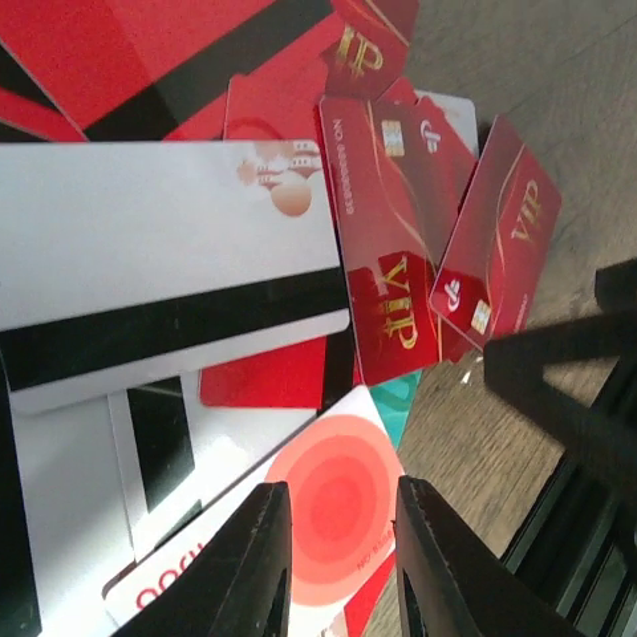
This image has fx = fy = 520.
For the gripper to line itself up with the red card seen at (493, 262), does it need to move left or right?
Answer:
right
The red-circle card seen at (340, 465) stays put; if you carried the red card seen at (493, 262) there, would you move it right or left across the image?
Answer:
left
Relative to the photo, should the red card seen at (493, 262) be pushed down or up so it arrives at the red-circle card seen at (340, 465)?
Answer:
down
